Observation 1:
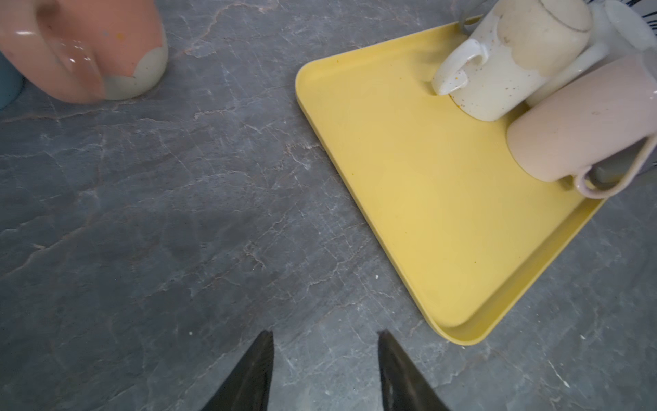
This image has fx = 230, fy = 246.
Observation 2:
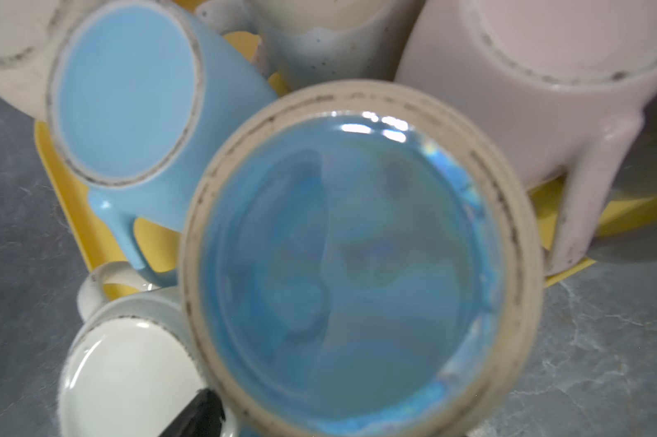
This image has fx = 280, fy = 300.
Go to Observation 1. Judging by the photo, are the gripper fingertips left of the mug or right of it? left
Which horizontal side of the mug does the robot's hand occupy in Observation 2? left
